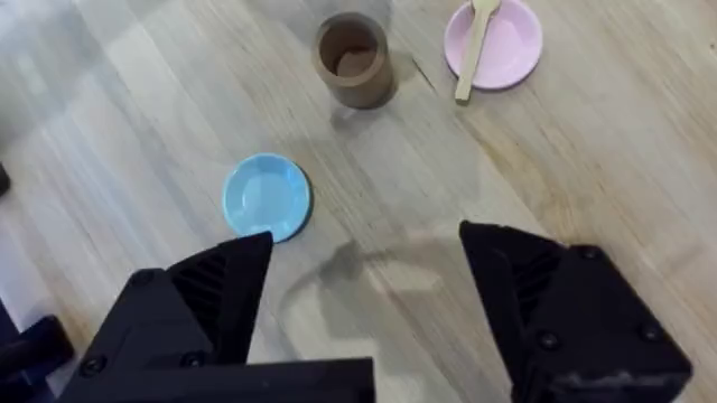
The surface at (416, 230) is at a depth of 35 cm.
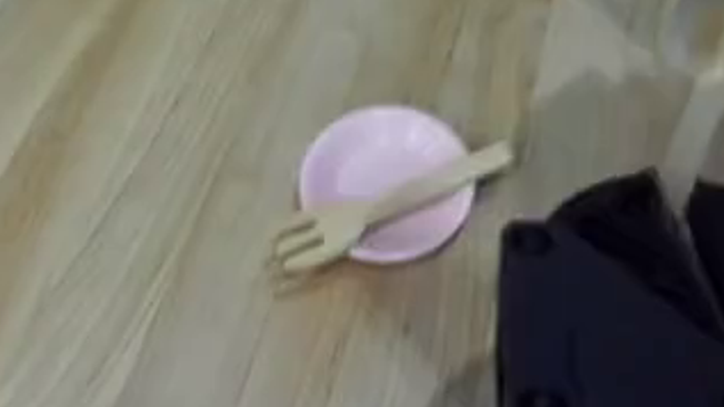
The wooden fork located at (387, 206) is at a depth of 37 cm.
